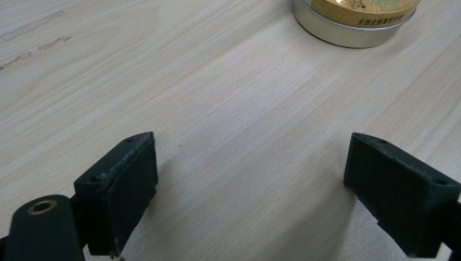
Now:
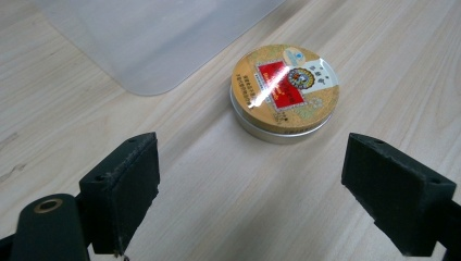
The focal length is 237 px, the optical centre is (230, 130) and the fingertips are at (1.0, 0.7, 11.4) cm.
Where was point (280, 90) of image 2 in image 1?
out of view
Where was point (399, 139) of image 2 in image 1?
out of view
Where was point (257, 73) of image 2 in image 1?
out of view
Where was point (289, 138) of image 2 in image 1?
[361, 34]
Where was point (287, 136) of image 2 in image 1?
[360, 29]
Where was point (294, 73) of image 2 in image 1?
out of view
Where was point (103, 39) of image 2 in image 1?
out of view
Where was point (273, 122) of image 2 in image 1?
[348, 7]
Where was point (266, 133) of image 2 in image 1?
[336, 25]
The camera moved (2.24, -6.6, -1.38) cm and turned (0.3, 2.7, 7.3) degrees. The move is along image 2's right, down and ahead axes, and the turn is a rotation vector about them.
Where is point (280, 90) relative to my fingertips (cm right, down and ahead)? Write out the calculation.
Match in image 1: out of view, so can't triangulate
Depth ≈ 15.1 cm
Right of the camera = (x − centre x) × depth / focal length = (280 − 230) × 15.1 / 237 = 3.2 cm
Down from the camera = (y − centre y) × depth / focal length = (90 − 130) × 15.1 / 237 = -2.5 cm
Offset = (right, down, depth) − fingertips = (3.2, -2.5, 15.1) − (1.0, 0.7, 11.4) = (2.2, -3.2, 3.7) cm
Between the fingers? no
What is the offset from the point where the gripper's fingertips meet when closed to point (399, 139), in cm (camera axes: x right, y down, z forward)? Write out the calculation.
Match in image 1: out of view, so can't triangulate
Depth ≈ 16.0 cm
Right of the camera = (x − centre x) × depth / focal length = (399 − 230) × 16.0 / 237 = 11.4 cm
Down from the camera = (y − centre y) × depth / focal length = (139 − 130) × 16.0 / 237 = 0.6 cm
Offset = (right, down, depth) − fingertips = (11.4, 0.6, 16.0) − (1.0, 0.7, 11.4) = (10.4, -0.1, 4.6) cm
Between the fingers? no
